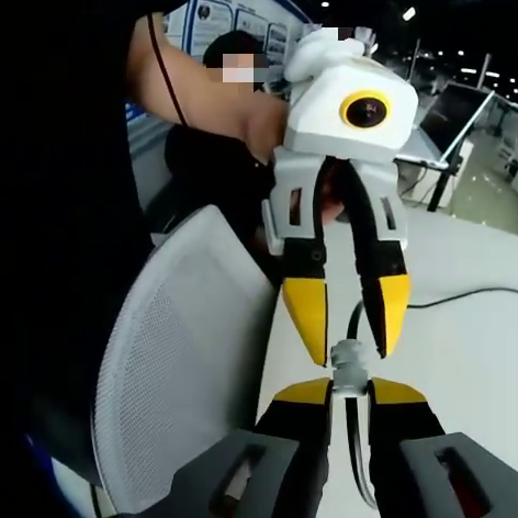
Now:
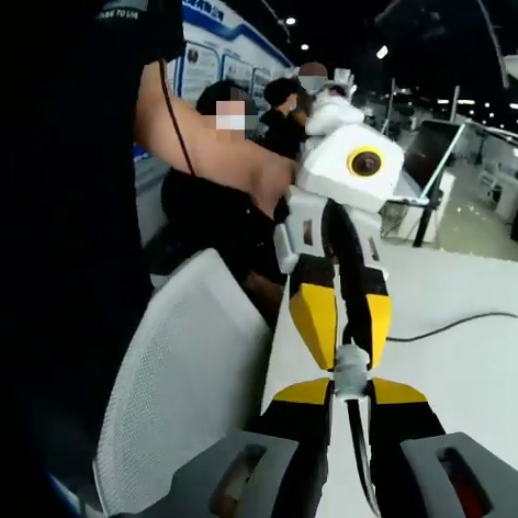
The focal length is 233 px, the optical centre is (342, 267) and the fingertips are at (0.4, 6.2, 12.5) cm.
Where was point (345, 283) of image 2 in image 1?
[358, 255]
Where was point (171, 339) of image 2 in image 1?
[170, 303]
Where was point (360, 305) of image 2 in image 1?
[373, 286]
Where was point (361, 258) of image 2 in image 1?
[374, 229]
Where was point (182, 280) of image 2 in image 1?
[181, 240]
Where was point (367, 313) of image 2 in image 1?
[379, 297]
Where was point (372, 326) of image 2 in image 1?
[385, 311]
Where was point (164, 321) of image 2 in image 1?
[162, 283]
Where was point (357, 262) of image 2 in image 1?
[370, 235]
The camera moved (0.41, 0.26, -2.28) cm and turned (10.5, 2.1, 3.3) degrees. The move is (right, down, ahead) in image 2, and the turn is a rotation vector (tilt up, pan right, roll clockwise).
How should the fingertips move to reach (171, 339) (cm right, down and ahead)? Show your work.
In image 1: (170, 303)
Lens distortion: too large to triangulate
Depth ~ 23.3 cm
Right of the camera ~ -22.4 cm
Down from the camera ~ 9.5 cm
From the fingertips = (right, down, depth) - fingertips = (-22.4, 9.5, 23.3) - (0.4, 6.2, 12.5) = (-22.8, 3.3, 10.8) cm
Is that point where the fingertips would close? no
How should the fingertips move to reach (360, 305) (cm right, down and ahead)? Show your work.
In image 1: (373, 286)
Lens distortion: too large to triangulate
Depth ~ 15.3 cm
Right of the camera = (x - centre x) * depth / focal length = (360 - 342) * 15.3 / 233 = 1.2 cm
Down from the camera = (y - centre y) * depth / focal length = (305 - 267) * 15.3 / 233 = 2.5 cm
From the fingertips = (right, down, depth) - fingertips = (1.2, 2.5, 15.3) - (0.4, 6.2, 12.5) = (0.8, -3.7, 2.8) cm
Is that point where the fingertips would close? no
